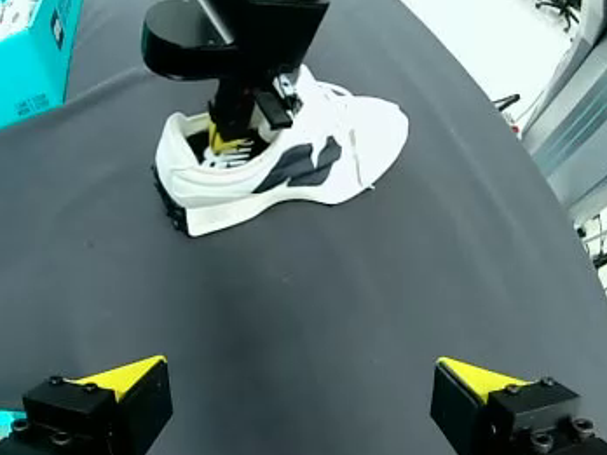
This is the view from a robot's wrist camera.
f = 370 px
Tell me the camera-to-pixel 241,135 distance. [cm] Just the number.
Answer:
31.6
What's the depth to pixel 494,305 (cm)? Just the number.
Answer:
37.8
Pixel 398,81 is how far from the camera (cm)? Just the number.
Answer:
52.3
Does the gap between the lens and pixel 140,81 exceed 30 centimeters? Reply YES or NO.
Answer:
YES
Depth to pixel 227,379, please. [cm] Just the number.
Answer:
30.9
